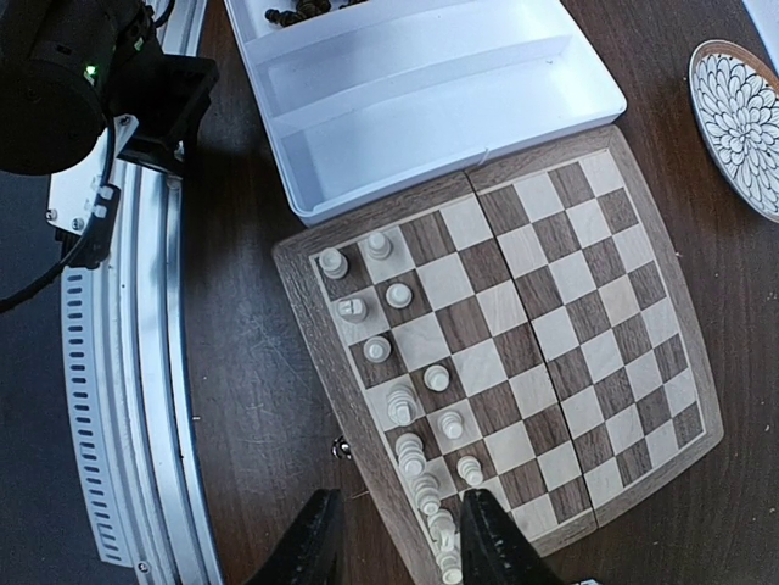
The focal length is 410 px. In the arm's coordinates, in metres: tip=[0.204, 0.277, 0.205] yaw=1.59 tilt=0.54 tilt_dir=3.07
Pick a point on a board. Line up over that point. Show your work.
Board: pixel (533, 256)
Spot straight below the gripper: (388, 407)
Error right in the image ≈ 0.102 m
Error up in the image ≈ 0.098 m
Image right, in the arm's axes = (cos(yaw), sin(yaw)) = (cos(1.59), sin(1.59)) = (-0.019, 1.000)
Image up, in the arm's axes = (-sin(yaw), cos(yaw)) = (-1.000, -0.019)
Move = error right × image right + error up × image up = 0.102 × (-0.019, 1.000) + 0.098 × (-1.000, -0.019) = (-0.100, 0.100) m
Target = tip + move = (0.204, 0.277) + (-0.100, 0.100) = (0.104, 0.377) m
Length of the move = √((-0.100)² + 0.100²) = 0.141 m
Lined up before moving (within 0.02 m)? 0.141 ≥ 0.02, so no
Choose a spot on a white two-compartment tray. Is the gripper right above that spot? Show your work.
White two-compartment tray: pixel (385, 96)
Spot straight below the gripper: (388, 407)
Error right in the image ≈ 0.001 m
Error up in the image ≈ 0.228 m
Image right, in the arm's axes = (cos(yaw), sin(yaw)) = (cos(1.59), sin(1.59)) = (-0.019, 1.000)
Image up, in the arm's axes = (-sin(yaw), cos(yaw)) = (-1.000, -0.019)
Move = error right × image right + error up × image up = 0.001 × (-0.019, 1.000) + 0.228 × (-1.000, -0.019) = (-0.228, -0.003) m
Target = tip + move = (0.204, 0.277) + (-0.228, -0.003) = (-0.024, 0.274) m
Length of the move = √((-0.228)² + (-0.003)²) = 0.228 m
Lined up (within 0.02 m)? 0.228 ≥ 0.02, so no
